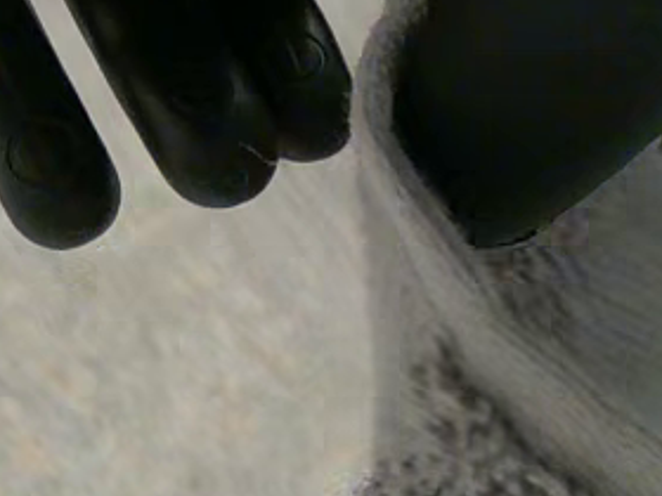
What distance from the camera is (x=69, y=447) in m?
0.652

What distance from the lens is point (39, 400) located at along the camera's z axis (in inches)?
25.37

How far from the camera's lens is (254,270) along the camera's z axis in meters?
0.699

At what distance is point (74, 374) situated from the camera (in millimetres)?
653

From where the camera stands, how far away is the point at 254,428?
2.294 feet

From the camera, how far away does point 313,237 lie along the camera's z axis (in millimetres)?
716

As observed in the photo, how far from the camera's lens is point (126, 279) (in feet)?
2.183

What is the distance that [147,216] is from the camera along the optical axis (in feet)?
2.197

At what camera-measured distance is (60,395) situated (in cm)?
65.0
